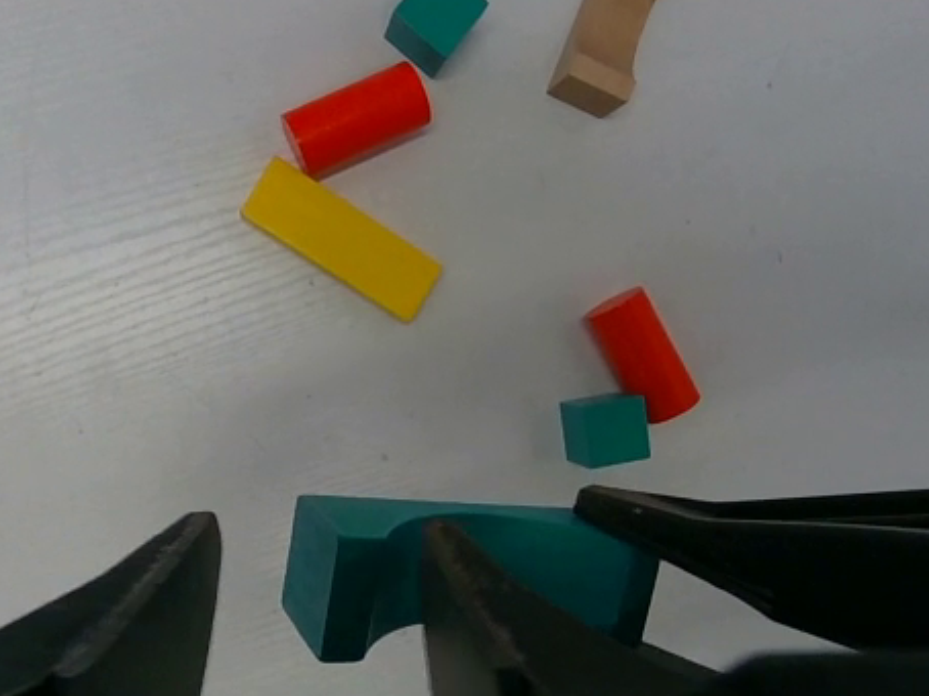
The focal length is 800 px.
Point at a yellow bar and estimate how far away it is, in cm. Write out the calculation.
Position in the image: (307, 218)
Opposite edges: (256, 184), (426, 294)
Size in pixels = sqrt((426 - 256)^2 + (294 - 184)^2) = 202 px
Real size: about 7.4 cm
Distance = focal length * real size / size in pixels = 800 * 7.4 / 202 = 29.3 cm
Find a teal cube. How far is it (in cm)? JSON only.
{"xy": [440, 9], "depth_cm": 27.8}
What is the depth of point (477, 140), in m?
0.308
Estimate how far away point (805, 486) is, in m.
0.340
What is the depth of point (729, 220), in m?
0.322
